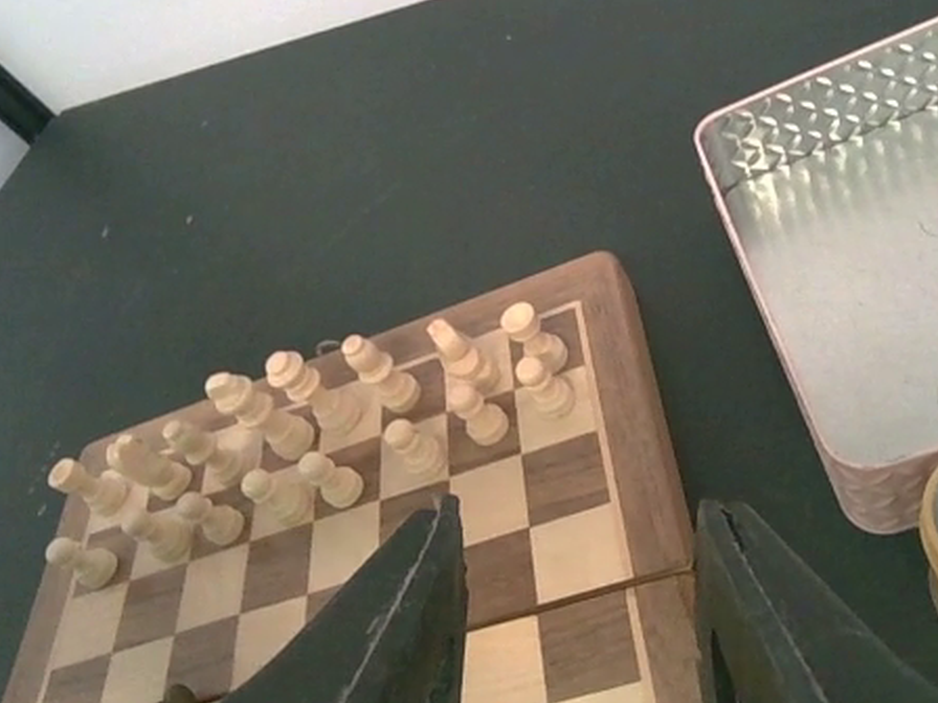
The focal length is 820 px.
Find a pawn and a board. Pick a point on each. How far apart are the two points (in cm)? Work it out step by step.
Pawn: pixel (95, 563), depth ≈ 34.4 cm
Board: pixel (574, 511), depth ≈ 28.4 cm
Difference in the image plane ≈ 20.6 cm
Depth difference = 34.4 − 28.4 = 6.0 cm
Distance = √(difference in the image plane² + depth difference²) = √(20.6² + 6.0²) = 21.5 cm
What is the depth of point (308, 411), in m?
0.363
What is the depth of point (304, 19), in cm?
69.5
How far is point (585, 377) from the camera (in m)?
0.318
